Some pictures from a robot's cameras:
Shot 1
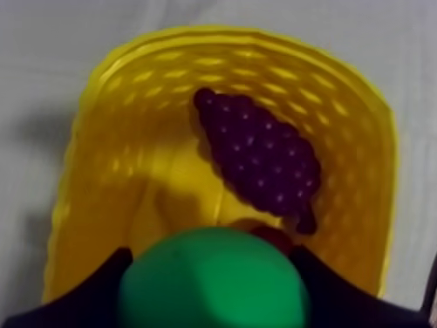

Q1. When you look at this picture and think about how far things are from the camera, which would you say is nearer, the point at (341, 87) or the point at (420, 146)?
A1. The point at (341, 87).

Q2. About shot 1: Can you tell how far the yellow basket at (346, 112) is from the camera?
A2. 22.3 cm.

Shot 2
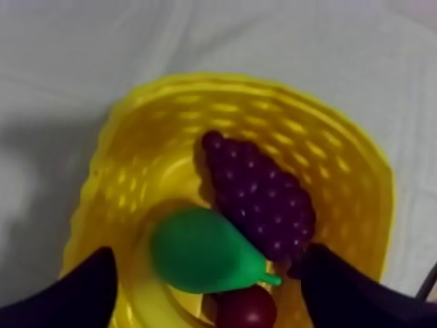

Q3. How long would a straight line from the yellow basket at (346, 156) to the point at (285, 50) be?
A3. 16.1 cm.

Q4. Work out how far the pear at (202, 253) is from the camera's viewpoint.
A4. 23.2 cm.

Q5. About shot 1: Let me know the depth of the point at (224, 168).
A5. 25.0 cm.

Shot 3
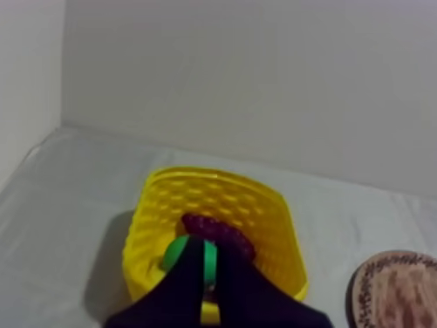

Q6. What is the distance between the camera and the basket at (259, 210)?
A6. 47.1 cm.

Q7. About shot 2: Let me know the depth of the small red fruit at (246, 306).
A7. 23.8 cm.

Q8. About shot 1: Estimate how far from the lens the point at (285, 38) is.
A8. 19.2 cm.

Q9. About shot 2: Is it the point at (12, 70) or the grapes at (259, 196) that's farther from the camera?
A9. The point at (12, 70).

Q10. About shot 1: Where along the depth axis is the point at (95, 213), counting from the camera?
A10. 20.9 cm.

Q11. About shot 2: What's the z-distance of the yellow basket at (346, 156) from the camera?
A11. 23.3 cm.

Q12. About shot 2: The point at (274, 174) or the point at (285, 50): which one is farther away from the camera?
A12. The point at (285, 50).

